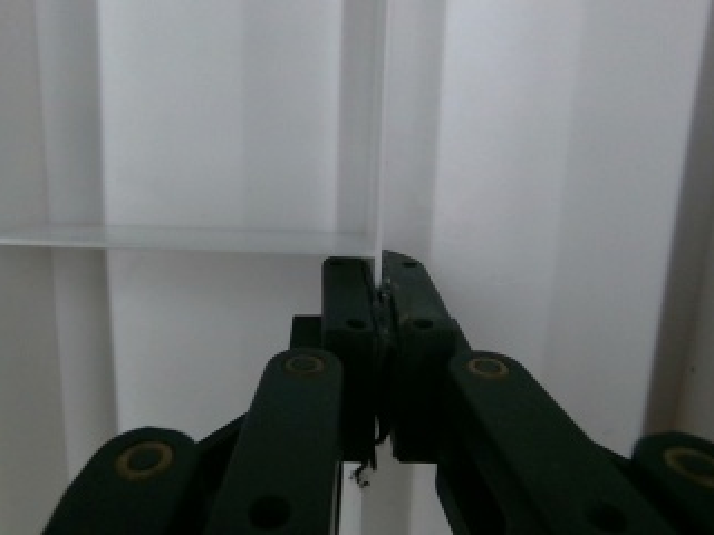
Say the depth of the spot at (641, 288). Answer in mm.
~167 mm
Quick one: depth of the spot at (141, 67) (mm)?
~158 mm
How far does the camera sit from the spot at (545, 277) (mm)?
~167 mm
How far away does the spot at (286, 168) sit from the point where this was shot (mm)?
~163 mm
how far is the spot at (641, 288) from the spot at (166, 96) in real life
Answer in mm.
~172 mm
